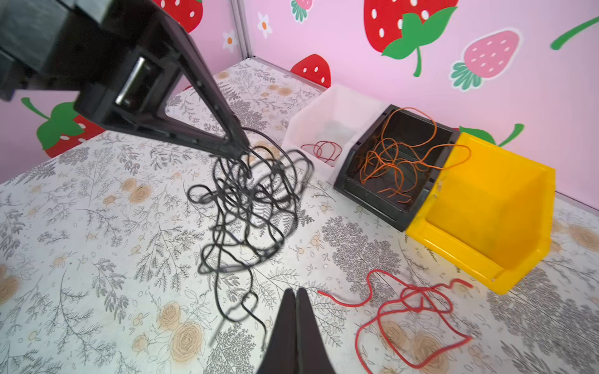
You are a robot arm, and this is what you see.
Q1. To grab the yellow bin @ column 485, row 213, do I steer left or right?
[A] left [B] right
A1. B

Q2. you're the gripper. is the white bin @ column 335, row 118 less than 270 millimetres from your fingertips?
[A] No [B] Yes
A2. A

Q3. What's the fingertip-to-target distance if the target is the black bin @ column 410, row 129?
[A] 1237 millimetres [B] 378 millimetres [C] 2237 millimetres [D] 684 millimetres
A3. B

